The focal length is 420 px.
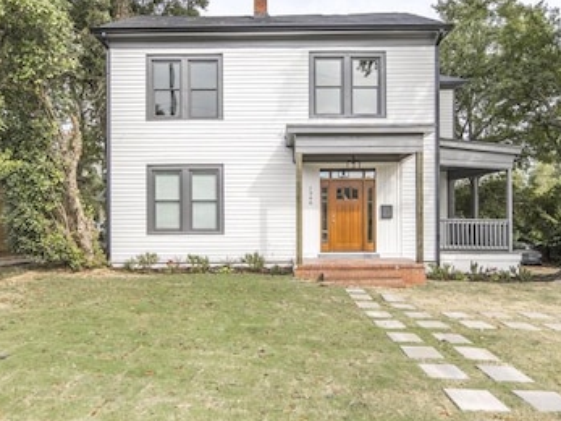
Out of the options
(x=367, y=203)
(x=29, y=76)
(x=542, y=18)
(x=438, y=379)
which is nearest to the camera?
(x=438, y=379)

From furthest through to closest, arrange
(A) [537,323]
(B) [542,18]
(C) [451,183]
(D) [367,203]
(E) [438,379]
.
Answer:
1. (B) [542,18]
2. (C) [451,183]
3. (D) [367,203]
4. (A) [537,323]
5. (E) [438,379]

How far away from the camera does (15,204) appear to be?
10672mm

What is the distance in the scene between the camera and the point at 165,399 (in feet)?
11.2

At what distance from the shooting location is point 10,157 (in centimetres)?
1035

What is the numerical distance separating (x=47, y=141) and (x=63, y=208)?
174cm

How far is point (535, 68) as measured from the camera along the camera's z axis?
1674 centimetres

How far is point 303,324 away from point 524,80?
51.5ft

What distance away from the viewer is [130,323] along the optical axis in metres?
5.77

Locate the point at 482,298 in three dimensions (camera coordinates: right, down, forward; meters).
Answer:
(4.05, 1.78, 8.42)

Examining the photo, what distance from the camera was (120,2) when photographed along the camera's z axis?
1608 centimetres

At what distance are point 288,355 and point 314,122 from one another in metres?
8.14

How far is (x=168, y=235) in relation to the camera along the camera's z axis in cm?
1153

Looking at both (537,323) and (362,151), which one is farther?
(362,151)

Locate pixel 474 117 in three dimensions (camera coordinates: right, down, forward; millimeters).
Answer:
(10468, -4977, 22960)

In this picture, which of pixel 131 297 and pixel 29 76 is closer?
pixel 131 297

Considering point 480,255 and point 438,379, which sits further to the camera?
point 480,255

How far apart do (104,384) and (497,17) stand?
24.6 meters

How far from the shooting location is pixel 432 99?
1159 cm

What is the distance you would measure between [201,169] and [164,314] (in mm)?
5988

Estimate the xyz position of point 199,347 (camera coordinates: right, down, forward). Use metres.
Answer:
(-0.92, 1.56, 4.78)

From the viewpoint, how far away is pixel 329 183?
11.8 metres

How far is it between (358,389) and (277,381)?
72cm
